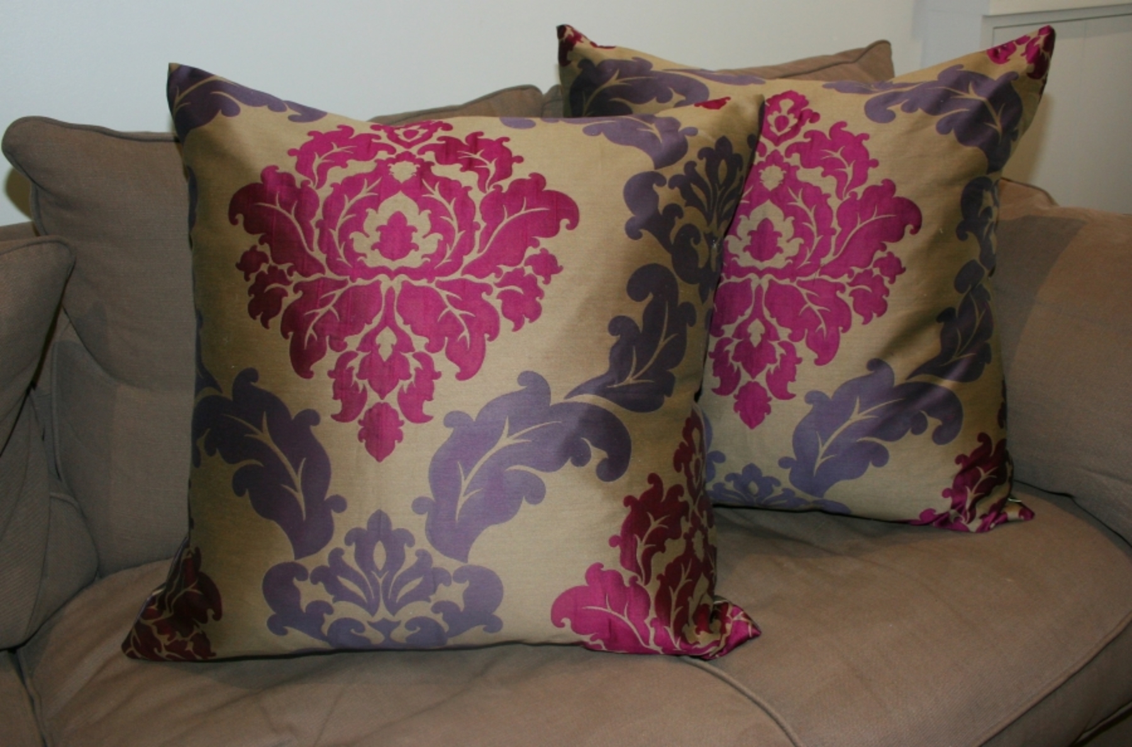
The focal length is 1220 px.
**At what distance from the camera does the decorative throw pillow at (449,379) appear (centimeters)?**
109.6 centimeters

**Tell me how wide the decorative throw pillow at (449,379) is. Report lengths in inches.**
22.0 inches

